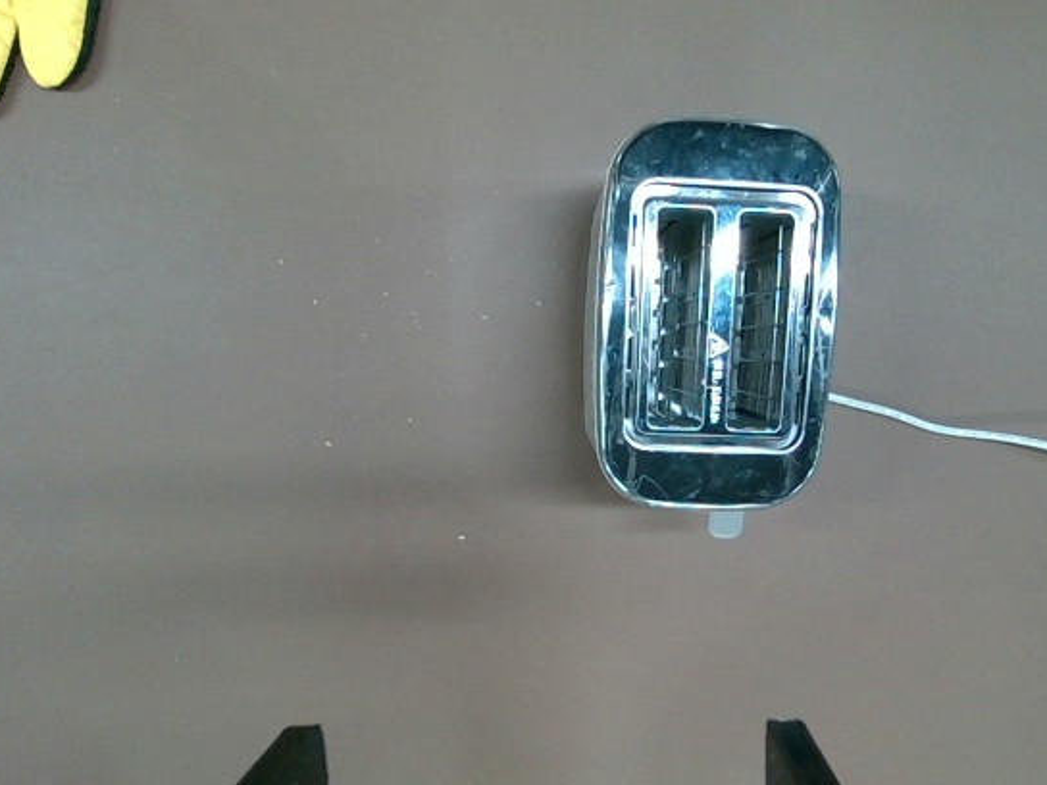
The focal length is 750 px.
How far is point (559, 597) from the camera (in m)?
0.687
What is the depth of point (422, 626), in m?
0.684
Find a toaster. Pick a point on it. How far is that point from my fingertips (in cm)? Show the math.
Where the fingertips would meet: at (546, 735), depth ≈ 16.4 cm
Toaster: at (716, 368), depth ≈ 48.1 cm
Forward = object depth - fingertip depth = 48.1 - 16.4 = 31.7 cm
Right of the fingertips ≈ 8.9 cm
Down from the fingertips ≈ -12.2 cm
Distance = sqrt(forward^2 + right^2 + down^2) = sqrt(31.7^2 + 8.9^2 + (-12.2)^2) = 35.1 cm
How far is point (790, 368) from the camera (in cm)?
49.0
